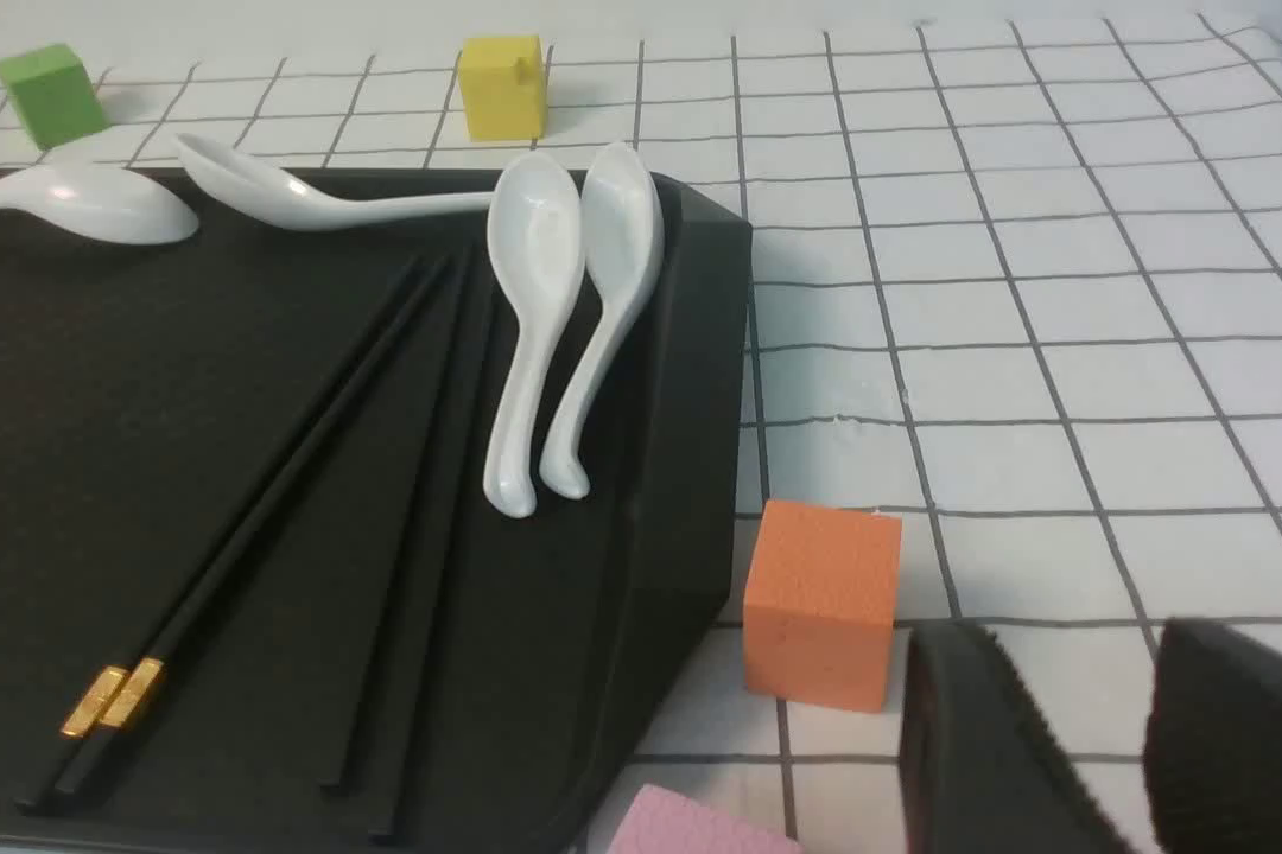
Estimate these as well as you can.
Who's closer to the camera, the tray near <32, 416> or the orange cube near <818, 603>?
orange cube
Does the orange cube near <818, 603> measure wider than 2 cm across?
Yes
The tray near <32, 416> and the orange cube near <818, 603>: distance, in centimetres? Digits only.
27.2
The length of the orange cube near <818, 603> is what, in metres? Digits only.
0.048
